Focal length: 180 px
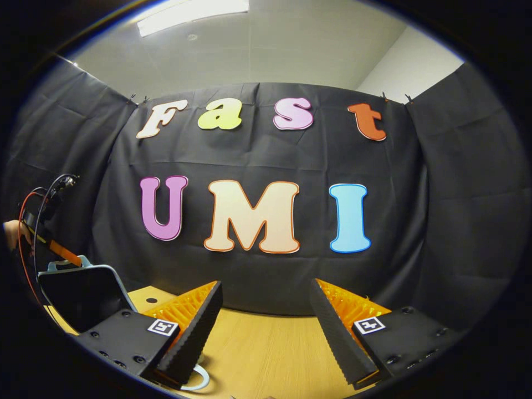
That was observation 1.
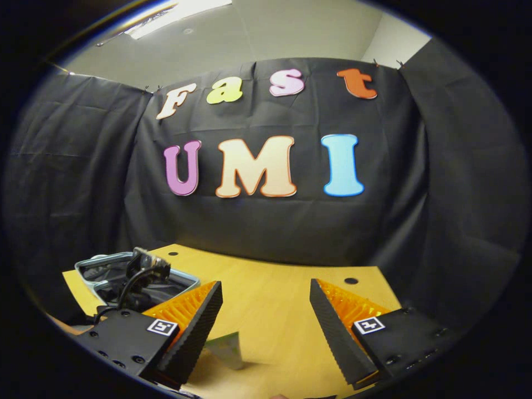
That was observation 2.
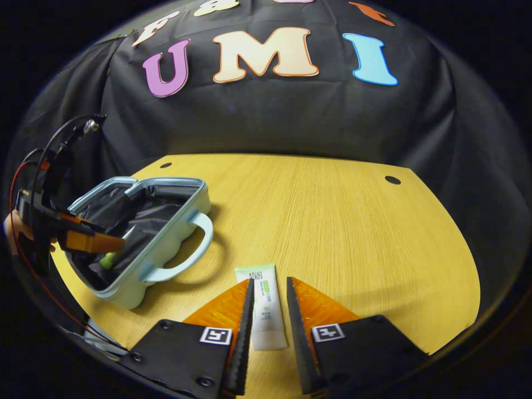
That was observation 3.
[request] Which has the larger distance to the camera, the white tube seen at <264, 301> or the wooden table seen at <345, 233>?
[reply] the wooden table
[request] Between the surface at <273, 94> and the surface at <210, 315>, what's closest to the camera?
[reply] the surface at <210, 315>
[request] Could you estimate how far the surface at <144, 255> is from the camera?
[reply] 7.6 inches
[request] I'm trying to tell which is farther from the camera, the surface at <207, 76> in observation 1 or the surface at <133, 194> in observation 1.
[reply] the surface at <207, 76> in observation 1
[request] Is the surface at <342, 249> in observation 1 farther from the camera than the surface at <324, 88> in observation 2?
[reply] no
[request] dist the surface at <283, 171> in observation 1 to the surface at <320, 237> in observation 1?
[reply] 12.9 inches
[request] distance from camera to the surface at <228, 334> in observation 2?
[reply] 12.0 inches
